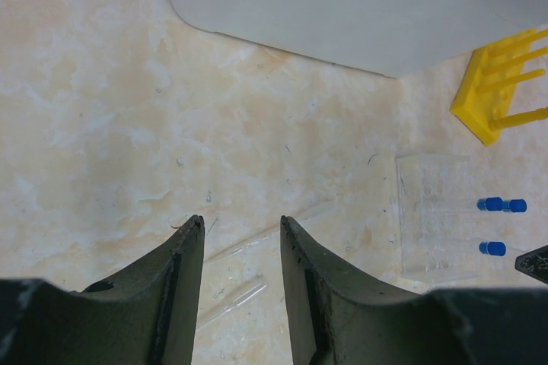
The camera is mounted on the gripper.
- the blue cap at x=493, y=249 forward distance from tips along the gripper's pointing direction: 61 millimeters
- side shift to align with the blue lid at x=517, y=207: right: 258 millimeters
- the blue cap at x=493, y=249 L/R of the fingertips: right
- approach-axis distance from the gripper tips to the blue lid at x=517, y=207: 98 millimeters
